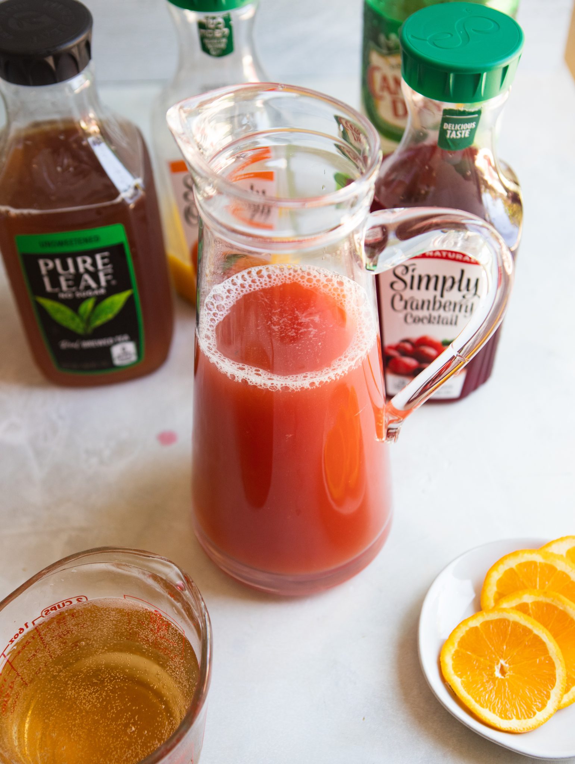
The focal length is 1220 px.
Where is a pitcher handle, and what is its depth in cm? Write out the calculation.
Location: (427, 237)
Edge pixels: (395, 438), (441, 209)
Apparent size = √((441 − 395)² + (438 − 209)²) = 234 px
Real size ≈ 12.4 cm
Depth = focal length × real size / apparent size = 1220 × 12.4 / 234 = 64.6 cm
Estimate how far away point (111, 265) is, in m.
0.814
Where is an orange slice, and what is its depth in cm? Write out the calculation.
Location: (505, 670)
Edge pixels: (456, 627), (553, 713)
Apparent size = √((553 − 456)² + (713 − 627)²) = 130 px
Real size ≈ 7.3 cm
Depth = focal length × real size / apparent size = 1220 × 7.3 / 130 = 68.5 cm
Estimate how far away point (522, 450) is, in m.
0.838
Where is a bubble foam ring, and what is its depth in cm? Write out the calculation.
Location: (274, 279)
Edge pixels: (199, 323), (374, 322)
Apparent size = √((374 − 199)² + (323 − 322)²) = 175 px
Real size ≈ 9.3 cm
Depth = focal length × real size / apparent size = 1220 × 9.3 / 175 = 64.8 cm
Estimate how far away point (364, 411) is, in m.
0.681
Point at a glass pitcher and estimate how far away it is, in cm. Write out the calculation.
Location: (305, 331)
Edge pixels: (301, 591), (309, 91)
Apparent size = √((309 − 301)² + (591 − 91)²) = 500 px
Real size ≈ 27.0 cm
Depth = focal length × real size / apparent size = 1220 × 27.0 / 500 = 65.9 cm
